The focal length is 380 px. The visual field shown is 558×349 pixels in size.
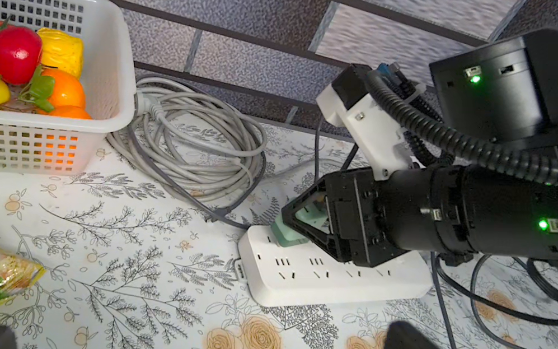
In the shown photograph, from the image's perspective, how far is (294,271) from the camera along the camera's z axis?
1.345 ft

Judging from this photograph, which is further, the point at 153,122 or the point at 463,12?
the point at 463,12

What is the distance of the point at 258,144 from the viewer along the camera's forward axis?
57.2cm

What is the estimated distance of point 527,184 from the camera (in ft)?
0.838

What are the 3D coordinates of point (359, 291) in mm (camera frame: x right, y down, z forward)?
(78, 111, 442)

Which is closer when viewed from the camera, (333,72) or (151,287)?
(151,287)

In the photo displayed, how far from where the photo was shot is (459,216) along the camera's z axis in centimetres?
27.8

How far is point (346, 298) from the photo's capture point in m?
0.437

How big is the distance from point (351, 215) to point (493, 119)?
0.353 ft

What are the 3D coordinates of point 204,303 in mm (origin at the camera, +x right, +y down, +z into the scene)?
(-74, 114, 370)

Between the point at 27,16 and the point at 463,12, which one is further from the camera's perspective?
the point at 463,12

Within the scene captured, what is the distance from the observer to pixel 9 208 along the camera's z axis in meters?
0.326

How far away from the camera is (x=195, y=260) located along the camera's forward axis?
15.59 inches

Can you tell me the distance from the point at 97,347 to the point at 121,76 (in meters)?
0.239

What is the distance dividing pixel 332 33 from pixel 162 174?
351 millimetres

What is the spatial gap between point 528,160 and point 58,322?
0.332 metres

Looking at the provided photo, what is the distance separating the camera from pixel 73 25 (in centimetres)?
45.5
